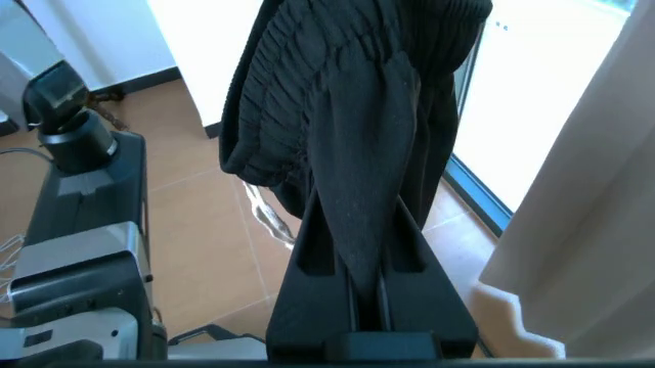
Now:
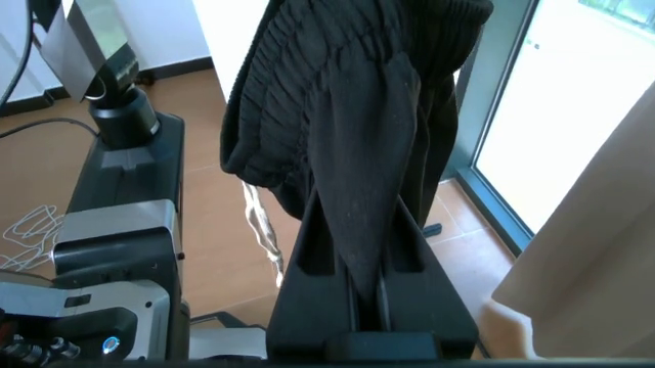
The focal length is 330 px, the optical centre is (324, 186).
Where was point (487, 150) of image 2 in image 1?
[462, 135]
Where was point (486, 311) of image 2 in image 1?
[475, 294]
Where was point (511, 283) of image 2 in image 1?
[496, 264]
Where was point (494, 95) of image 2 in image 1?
[463, 80]
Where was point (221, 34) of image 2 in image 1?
[185, 42]
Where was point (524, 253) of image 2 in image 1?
[505, 232]
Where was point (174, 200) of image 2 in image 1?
[137, 222]
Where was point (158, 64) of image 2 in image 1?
[125, 79]
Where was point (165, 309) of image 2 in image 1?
[133, 336]
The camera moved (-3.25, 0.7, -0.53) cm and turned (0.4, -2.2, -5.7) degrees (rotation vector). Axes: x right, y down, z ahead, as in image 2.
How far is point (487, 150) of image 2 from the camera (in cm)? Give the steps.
Match in image 1: (462, 135)
Lens distortion: small
Without the rotation = (462, 135) rotated by (-0.4, 2.2, 5.7) degrees = (481, 151)
Disparity in x = 481 − 487 = -6 px, too small to triangulate
Estimated depth ≈ 146.7 cm
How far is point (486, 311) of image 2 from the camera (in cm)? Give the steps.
Match in image 1: (475, 294)
Lens distortion: small
Without the rotation = (475, 294) rotated by (-0.4, 2.2, 5.7) degrees = (479, 314)
Disparity in x = 479 − 486 = -7 px, too small to triangulate
Estimated depth ≈ 120.6 cm
